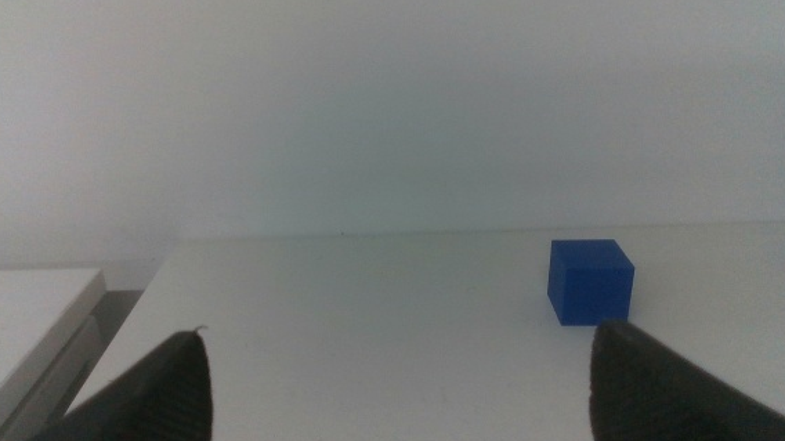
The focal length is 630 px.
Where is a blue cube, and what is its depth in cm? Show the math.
Pixel: (590, 266)
Endpoints: (590, 239), (590, 324)
Apparent size = 324 − 239 = 85 px
True size ≈ 6.6 cm
Distance from the camera = focal length × true size ÷ apparent size = 630 × 6.6 ÷ 85 = 48.9 cm
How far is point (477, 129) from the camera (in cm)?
61.0
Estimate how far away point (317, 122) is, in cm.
60.6
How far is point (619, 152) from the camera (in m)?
0.620
